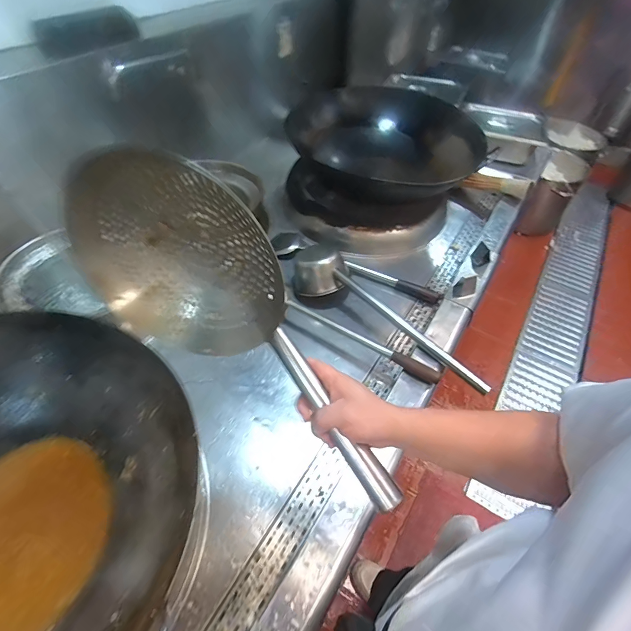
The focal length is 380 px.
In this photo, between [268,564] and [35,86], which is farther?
[35,86]

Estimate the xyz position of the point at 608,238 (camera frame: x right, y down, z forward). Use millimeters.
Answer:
(1726, -456, 2227)

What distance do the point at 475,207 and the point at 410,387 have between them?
806mm

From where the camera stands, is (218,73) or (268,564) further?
(218,73)

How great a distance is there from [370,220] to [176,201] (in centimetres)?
73.0

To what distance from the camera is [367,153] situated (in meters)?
1.20

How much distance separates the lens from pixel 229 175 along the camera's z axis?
45.82 inches

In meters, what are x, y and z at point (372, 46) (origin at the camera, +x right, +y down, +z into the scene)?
(0.239, -1.122, 1.572)

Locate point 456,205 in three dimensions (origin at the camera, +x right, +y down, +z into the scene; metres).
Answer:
(0.469, -0.366, 1.259)

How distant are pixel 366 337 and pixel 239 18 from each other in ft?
4.28

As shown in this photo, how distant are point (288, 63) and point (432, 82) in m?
0.56

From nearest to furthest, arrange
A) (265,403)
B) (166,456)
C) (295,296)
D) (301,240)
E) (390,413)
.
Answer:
1. (390,413)
2. (166,456)
3. (265,403)
4. (295,296)
5. (301,240)

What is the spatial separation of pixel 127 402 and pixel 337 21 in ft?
5.51

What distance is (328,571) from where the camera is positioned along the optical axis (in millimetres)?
584

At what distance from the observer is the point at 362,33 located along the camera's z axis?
5.126ft

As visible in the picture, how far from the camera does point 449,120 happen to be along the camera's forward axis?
1106mm

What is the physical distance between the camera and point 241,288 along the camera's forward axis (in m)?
0.51

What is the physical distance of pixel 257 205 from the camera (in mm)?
1187

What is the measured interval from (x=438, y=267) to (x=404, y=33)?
1.03 m

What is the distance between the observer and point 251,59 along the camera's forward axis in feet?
4.89

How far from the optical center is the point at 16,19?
2.896 feet

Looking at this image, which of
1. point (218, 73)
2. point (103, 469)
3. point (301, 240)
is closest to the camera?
point (103, 469)

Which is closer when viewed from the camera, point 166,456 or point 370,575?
point 166,456
